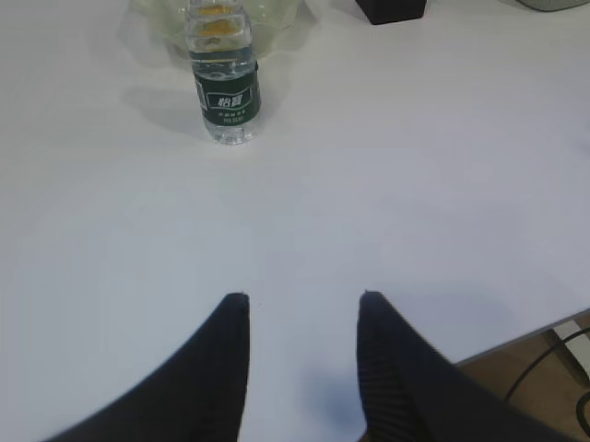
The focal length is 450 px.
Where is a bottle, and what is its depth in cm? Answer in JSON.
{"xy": [218, 23], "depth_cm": 37.4}
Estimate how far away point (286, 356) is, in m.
0.328
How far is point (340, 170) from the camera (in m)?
0.440
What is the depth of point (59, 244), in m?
0.390
